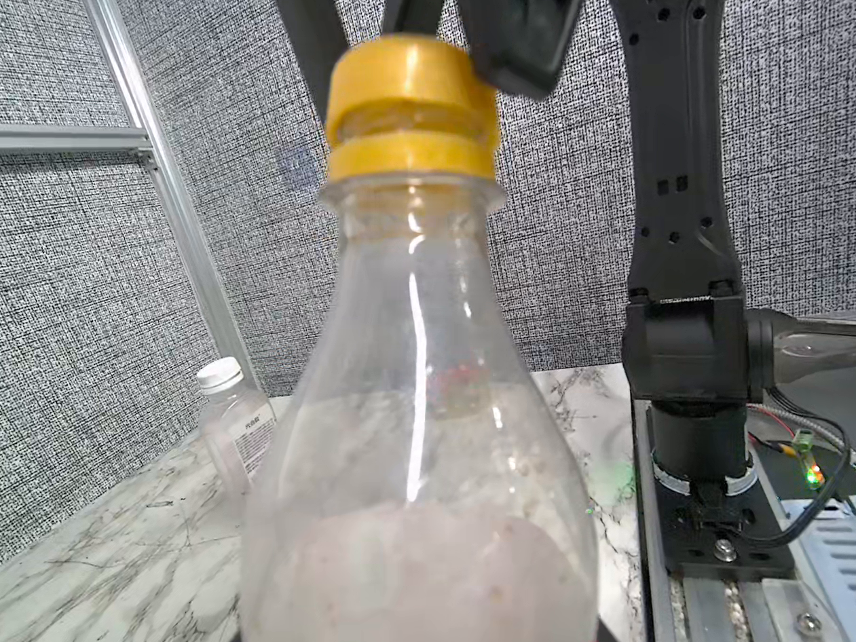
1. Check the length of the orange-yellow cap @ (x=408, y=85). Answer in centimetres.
It's about 2.6 cm long.
